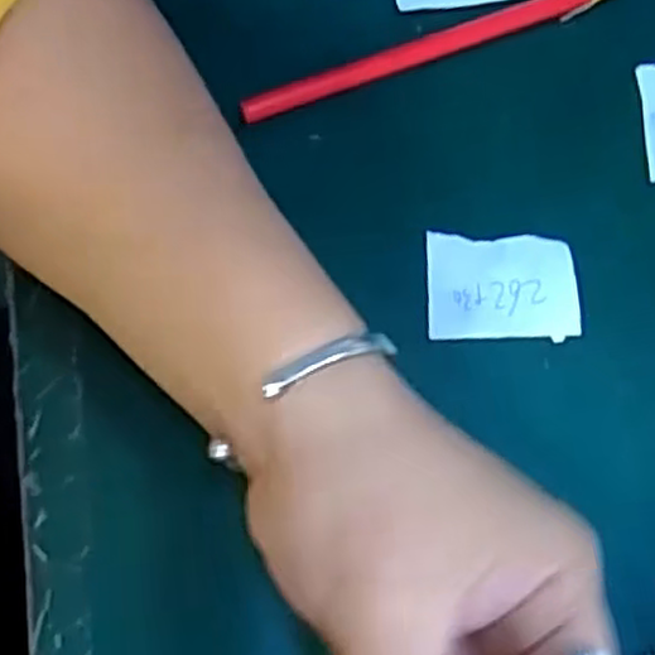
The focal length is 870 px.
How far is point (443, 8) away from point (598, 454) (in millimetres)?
186

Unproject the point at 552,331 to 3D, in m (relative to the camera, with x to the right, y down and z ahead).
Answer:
(0.078, 0.001, 0.300)

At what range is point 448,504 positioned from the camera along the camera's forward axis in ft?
0.651

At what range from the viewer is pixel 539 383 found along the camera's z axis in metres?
0.297

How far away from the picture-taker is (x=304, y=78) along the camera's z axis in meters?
0.328

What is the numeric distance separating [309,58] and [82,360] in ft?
0.471

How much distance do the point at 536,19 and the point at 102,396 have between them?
22.5cm

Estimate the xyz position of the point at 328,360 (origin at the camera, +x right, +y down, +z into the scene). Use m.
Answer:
(0.001, 0.008, 0.223)

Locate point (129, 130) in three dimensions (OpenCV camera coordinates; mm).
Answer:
(-56, -56, 243)

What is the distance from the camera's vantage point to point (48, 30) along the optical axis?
0.799 ft

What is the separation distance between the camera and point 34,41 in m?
0.241

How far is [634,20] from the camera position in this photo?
1.142 ft

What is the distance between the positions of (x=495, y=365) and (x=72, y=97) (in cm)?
16.1

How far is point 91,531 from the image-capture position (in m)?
0.277

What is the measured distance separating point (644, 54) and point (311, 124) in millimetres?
139

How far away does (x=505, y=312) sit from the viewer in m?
0.302

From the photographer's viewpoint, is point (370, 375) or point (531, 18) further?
point (531, 18)

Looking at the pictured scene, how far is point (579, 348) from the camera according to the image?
0.300 meters

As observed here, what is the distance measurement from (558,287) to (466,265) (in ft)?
0.109
